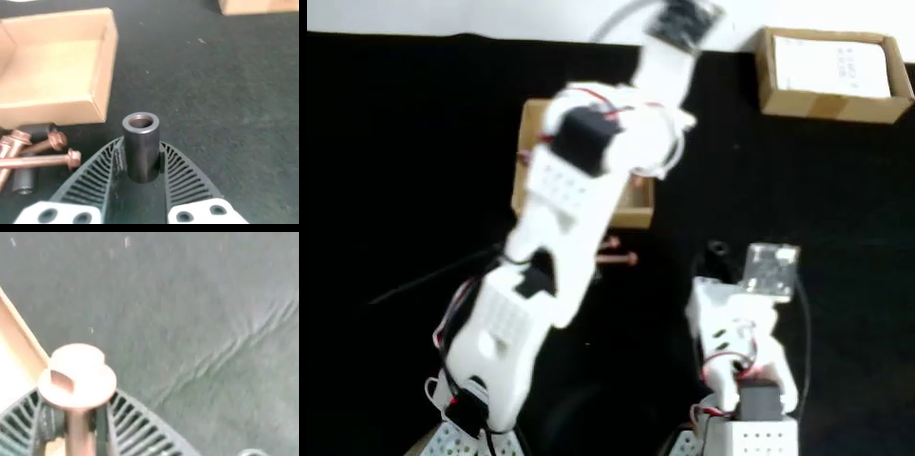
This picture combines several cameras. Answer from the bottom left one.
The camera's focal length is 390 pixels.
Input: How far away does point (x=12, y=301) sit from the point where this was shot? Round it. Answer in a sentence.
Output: Relative to the camera, point (x=12, y=301) sits at a depth of 33 cm.
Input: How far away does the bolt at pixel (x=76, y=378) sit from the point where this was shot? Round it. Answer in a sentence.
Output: Relative to the camera, the bolt at pixel (x=76, y=378) sits at a depth of 11 cm.
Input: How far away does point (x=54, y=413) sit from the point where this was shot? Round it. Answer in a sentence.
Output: Relative to the camera, point (x=54, y=413) sits at a depth of 12 cm.
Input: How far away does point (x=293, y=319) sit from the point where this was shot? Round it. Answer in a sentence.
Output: Relative to the camera, point (x=293, y=319) sits at a depth of 34 cm.
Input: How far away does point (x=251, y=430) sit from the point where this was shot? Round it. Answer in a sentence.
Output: Relative to the camera, point (x=251, y=430) sits at a depth of 31 cm.
